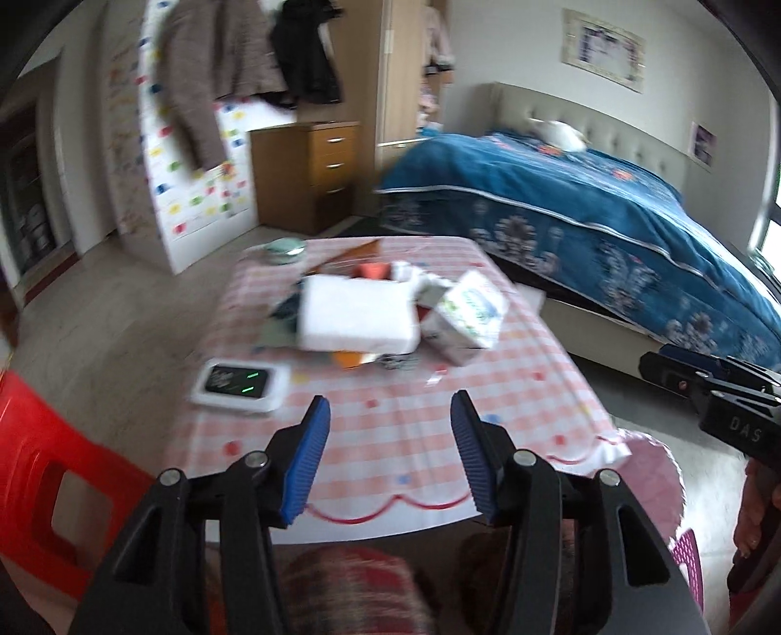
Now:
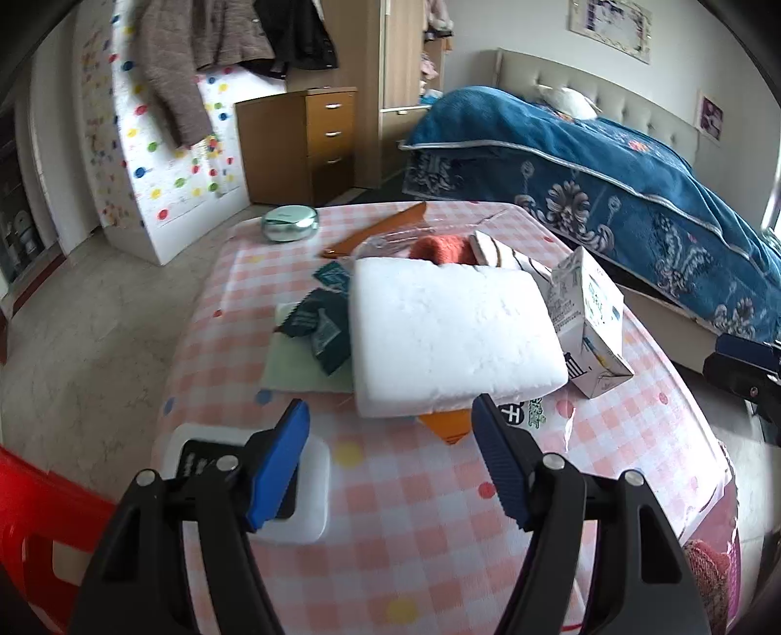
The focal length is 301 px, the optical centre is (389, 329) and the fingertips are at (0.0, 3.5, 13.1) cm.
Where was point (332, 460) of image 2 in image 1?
[290, 380]
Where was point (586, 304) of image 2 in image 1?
[448, 303]
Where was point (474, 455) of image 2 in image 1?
[368, 385]
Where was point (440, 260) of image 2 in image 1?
[366, 279]
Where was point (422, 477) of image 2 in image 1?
[337, 392]
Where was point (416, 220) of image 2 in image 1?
[370, 252]
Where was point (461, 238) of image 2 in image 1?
[384, 264]
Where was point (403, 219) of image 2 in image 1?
[364, 250]
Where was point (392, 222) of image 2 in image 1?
[355, 252]
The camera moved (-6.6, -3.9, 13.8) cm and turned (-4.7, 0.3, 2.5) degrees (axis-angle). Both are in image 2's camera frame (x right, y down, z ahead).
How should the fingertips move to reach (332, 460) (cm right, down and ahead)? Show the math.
Match in image 1: (290, 380)
Lens distortion: small
Corrected for the turn = (290, 380) rotated by (4.7, -0.3, -2.5) degrees = (291, 359)
Shift in y = 359 - 460 = -101 px
Pixels from centre = 359 - 329 = 30 px
Depth = (focal length · move down - pixels from centre · move ahead) / shift = (301 · (-3.9) - 30 · 13.8) / (-101) = (-1173.9 - 414) / (-101) = -1587.9 / (-101) = 15.7 cm
Right of the camera ≈ -3.2 cm
Down from the camera ≈ 7.4 cm
From the fingertips = (right, down, depth) - fingertips = (-3.2, 7.4, 15.7) - (0.0, 3.5, 13.1) = (-3.2, 3.9, 2.6) cm
Would the fingertips close on that exact spot? no
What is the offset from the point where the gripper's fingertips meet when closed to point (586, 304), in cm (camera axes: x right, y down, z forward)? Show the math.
Match in image 1: (448, 303)
Lens distortion: too large to triangulate
Depth by eye ≈ 15.6 cm
Right of the camera ≈ 12.1 cm
Down from the camera ≈ -1.6 cm
From the fingertips = (right, down, depth) - fingertips = (12.1, -1.6, 15.6) - (0.0, 3.5, 13.1) = (12.1, -5.1, 2.5) cm
Would the fingertips close on that exact spot? no
